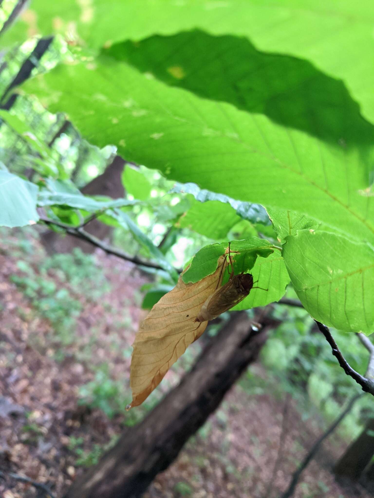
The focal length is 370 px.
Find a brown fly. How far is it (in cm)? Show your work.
Pixel: (227, 295)
Endpoints: (195, 320), (250, 274)
Size in the image = √((250 - 195)² + (320 - 274)²) = 72 px
True size ≈ 2.9 cm
Distance = focal length · true size / size in the image = 370 · 2.9 / 72 = 14.9 cm
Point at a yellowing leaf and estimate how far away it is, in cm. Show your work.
Pixel: (170, 331)
Endpoints: (131, 406), (222, 255)
Size in the image = √((222 - 131)² + (406 - 255)²) = 176 px
True size ≈ 7.1 cm
Distance = focal length · true size / size in the image = 370 · 7.1 / 176 = 14.9 cm
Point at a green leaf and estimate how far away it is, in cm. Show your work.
Pixel: (80, 201)
Endpoints: (38, 198), (137, 203)
Size in the image = √((137 - 38)² + (203 - 198)²) = 99 px
True size ≈ 5.9 cm
Distance = focal length · true size / size in the image = 370 · 5.9 / 99 = 22.1 cm
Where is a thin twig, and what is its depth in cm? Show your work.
Pixel: (100, 243)
Endpoints: (40, 216), (177, 270)
Size in the image = √((177 - 40)² + (270 - 216)²) = 147 px
True size ≈ 11.8 cm
Distance = focal length · true size / size in the image = 370 · 11.8 / 147 = 29.7 cm
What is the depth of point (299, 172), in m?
0.096
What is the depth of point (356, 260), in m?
0.115
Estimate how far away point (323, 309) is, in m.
0.124
